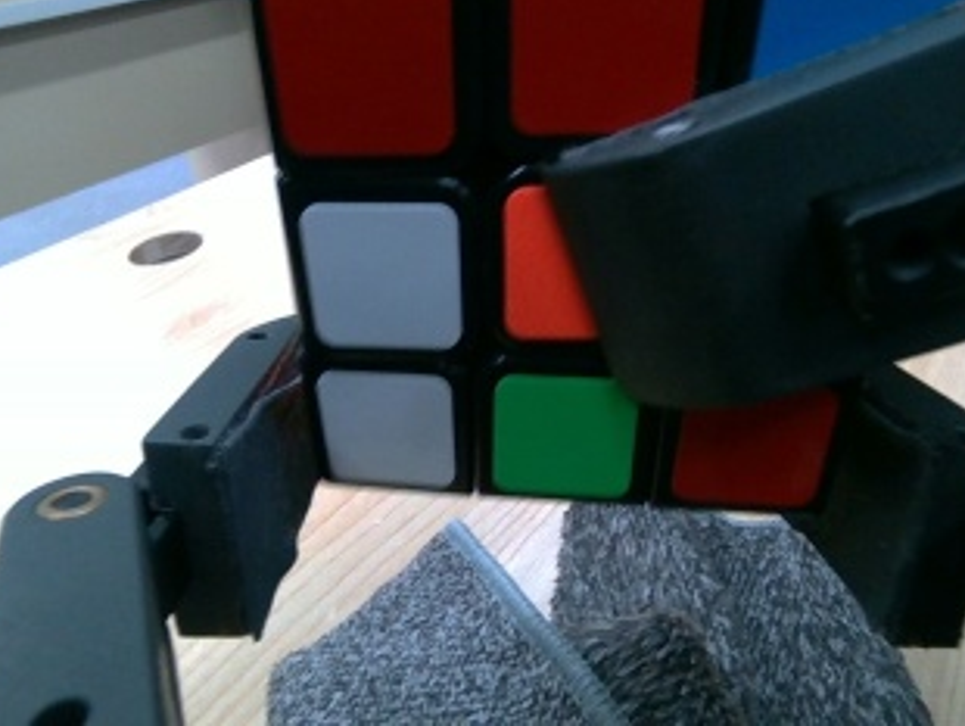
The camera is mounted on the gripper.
<question>Determine the physical width of the cube at (434, 291).</question>
<answer>0.017 m.</answer>
<question>Based on this photo, what's the distance between the cube at (434, 291) and the grey fuzzy cloth at (589, 634)?</question>
<answer>0.157 m.</answer>
<question>Which has the lower depth value, the grey fuzzy cloth at (589, 634) or the cube at (434, 291)?</question>
<answer>The cube.</answer>
